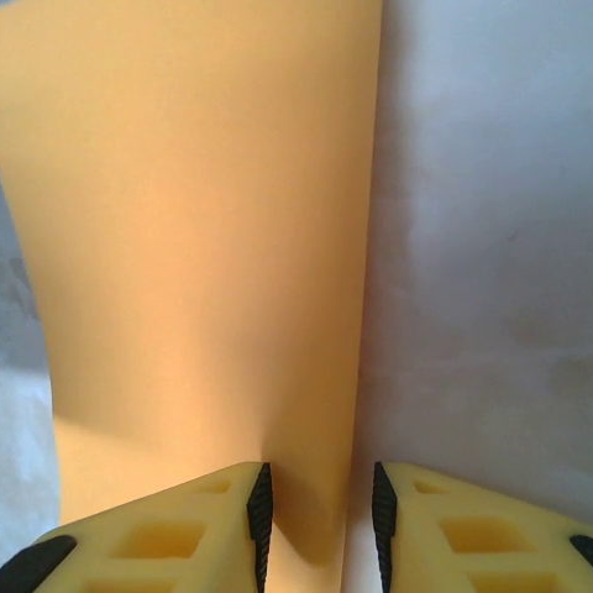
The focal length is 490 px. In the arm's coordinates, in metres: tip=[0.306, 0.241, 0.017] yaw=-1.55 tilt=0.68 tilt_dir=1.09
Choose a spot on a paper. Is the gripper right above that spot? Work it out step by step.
Paper: at (182, 145)
Where the gripper would land: (333, 479)
Gap right in the picture ≈ -0.035 m
Gap up in the picture ≈ 0.067 m
Picture right, in the arm's axes = (cos(yaw), sin(yaw)) = (cos(-1.55), sin(-1.55)) = (0.021, -1.000)
Picture up, in the arm's axes = (-sin(yaw), cos(yaw)) = (1.000, 0.021)
Move = gap right × picture right + gap up × picture up = -0.035 × (0.021, -1.000) + 0.067 × (1.000, 0.021) = (0.066, 0.036) m
New position = tip + move = (0.306, 0.241) + (0.066, 0.036) = (0.372, 0.277) m
Distance to move = √(0.066² + 0.036²) = 0.075 m
Lined up (within 0.02 m)? 0.075 ≥ 0.02, so no
